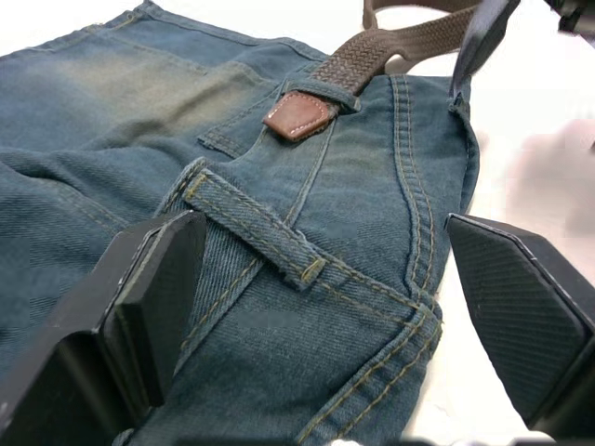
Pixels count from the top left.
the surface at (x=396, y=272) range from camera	0.151 meters
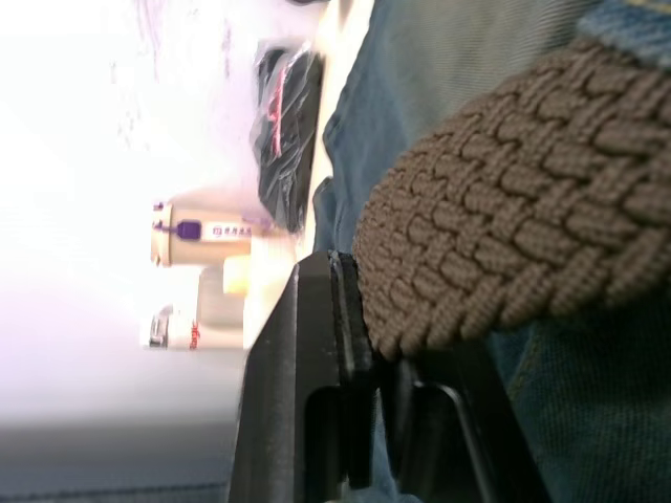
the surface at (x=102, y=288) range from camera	0.765 meters
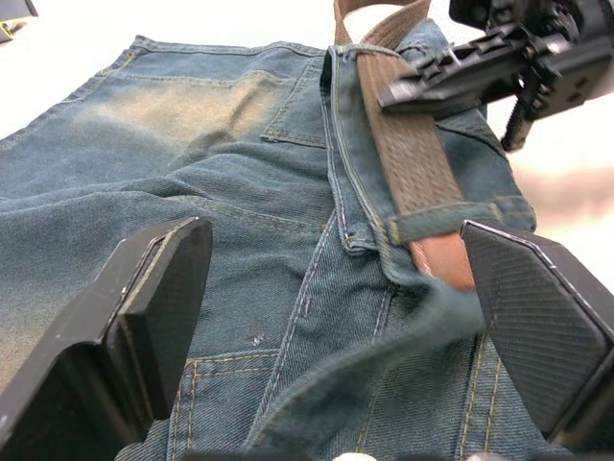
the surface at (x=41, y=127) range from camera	0.342 meters
